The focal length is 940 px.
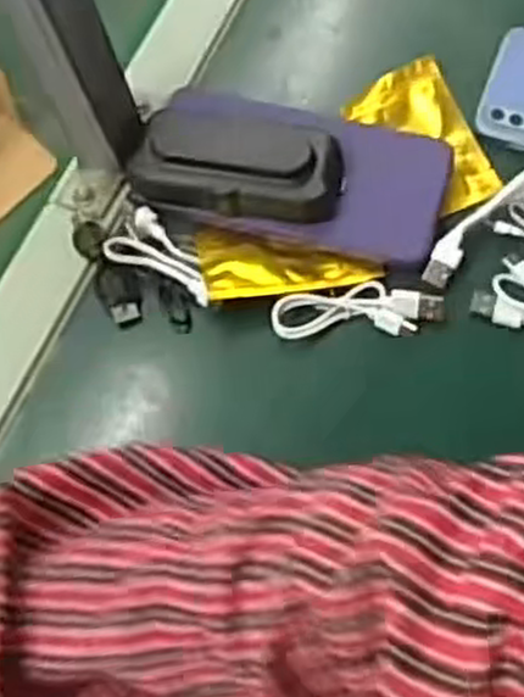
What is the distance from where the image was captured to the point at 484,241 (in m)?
0.477

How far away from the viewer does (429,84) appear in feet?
1.666

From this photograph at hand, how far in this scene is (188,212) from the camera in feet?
1.647

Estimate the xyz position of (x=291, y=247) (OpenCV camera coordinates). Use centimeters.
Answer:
(1.6, -5.3, 49.2)

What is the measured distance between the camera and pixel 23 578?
387 mm

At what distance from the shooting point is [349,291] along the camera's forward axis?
18.72 inches

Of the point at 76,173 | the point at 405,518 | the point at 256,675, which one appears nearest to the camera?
the point at 405,518

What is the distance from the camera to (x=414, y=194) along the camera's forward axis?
48.2 centimetres

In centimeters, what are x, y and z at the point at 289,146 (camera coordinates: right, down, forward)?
(1.4, -10.3, 47.2)

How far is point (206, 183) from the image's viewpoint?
0.471 metres

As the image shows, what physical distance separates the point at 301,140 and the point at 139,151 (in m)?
0.085

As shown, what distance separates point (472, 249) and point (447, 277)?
0.021 m

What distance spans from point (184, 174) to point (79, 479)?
15.9 centimetres

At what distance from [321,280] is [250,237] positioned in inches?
1.85

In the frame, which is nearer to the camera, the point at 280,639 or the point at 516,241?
the point at 280,639

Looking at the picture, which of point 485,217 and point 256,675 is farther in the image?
point 485,217

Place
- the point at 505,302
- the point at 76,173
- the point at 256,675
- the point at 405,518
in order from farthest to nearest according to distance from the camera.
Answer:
the point at 76,173 > the point at 505,302 > the point at 256,675 > the point at 405,518

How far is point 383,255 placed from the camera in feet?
1.557

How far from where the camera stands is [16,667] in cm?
37.5

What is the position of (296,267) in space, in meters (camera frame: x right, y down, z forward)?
(0.018, -0.042, 0.485)

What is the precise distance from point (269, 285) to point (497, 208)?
12.5cm

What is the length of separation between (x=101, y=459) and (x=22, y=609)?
70 mm

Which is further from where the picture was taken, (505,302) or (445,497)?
(505,302)
